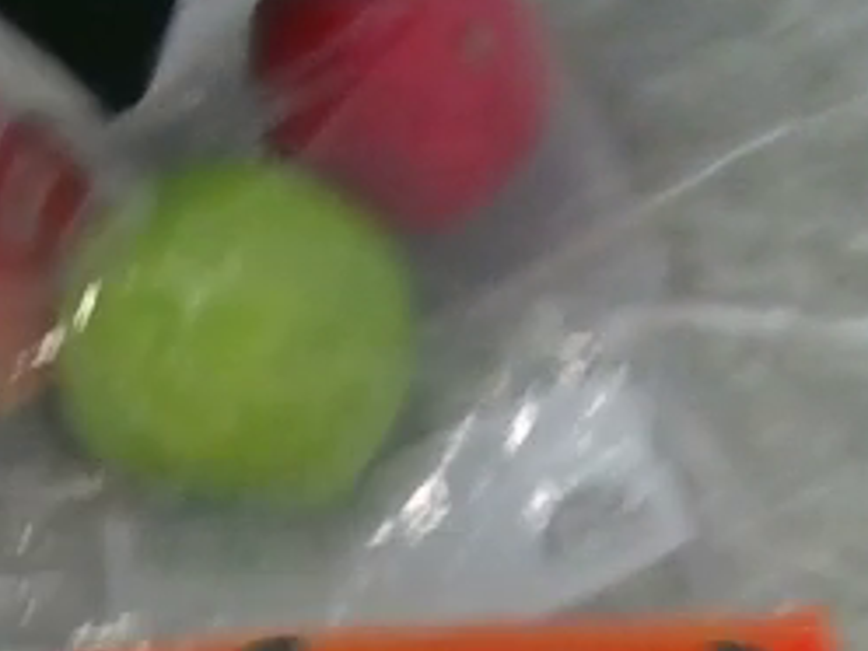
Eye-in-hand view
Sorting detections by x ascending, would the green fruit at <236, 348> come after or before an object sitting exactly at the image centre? Before
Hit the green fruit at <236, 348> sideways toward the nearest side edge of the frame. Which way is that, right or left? Left
